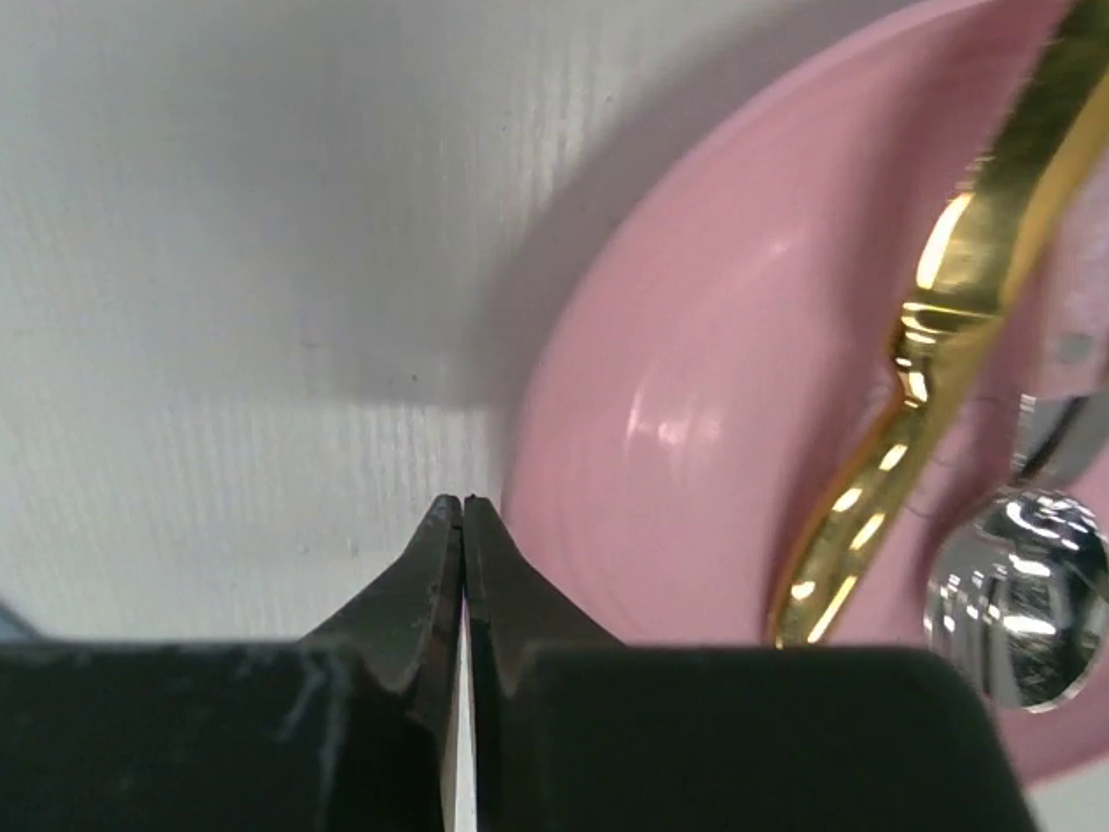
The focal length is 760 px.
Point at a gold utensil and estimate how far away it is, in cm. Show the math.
Position in the image: (1108, 48)
Opposite edges: (914, 276), (1001, 326)
Span in the image = √((1001 - 914)² + (326 - 276)²) = 100 px
True span ≈ 1.8 cm
Depth = focal length × true span / span in the image = 760 × 1.8 / 100 = 13.7 cm
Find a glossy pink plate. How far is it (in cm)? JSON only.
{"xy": [705, 389], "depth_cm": 16.6}
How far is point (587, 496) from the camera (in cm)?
17.6
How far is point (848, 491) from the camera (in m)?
0.167
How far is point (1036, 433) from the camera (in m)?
0.164
